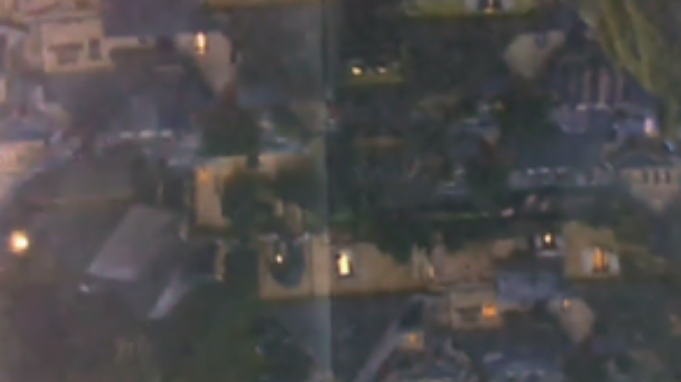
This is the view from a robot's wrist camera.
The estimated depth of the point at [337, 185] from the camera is 35.7 cm.
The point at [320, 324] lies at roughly 35.4 cm from the camera.
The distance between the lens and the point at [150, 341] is 36.0 cm.
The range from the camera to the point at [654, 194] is 34.2 cm.
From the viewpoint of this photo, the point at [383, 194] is 35.4 cm away.
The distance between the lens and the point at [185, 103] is 36.5 cm.
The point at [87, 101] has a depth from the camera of 37.0 cm.
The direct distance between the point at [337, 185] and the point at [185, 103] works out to 5.7 cm.
